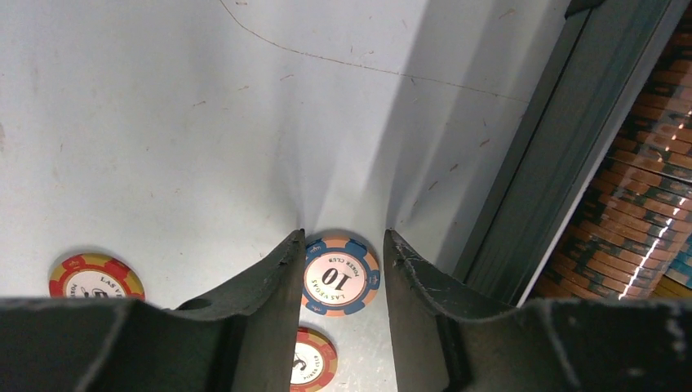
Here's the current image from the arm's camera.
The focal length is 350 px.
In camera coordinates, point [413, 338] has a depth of 3.3 inches.
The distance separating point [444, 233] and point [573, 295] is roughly 2.1 inches.
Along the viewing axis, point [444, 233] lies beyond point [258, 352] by 3.3 inches.
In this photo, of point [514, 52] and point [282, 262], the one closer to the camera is point [282, 262].
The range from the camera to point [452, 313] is 2.6 inches.
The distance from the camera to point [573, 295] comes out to 4.5 inches.
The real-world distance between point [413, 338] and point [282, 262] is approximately 1.7 inches.
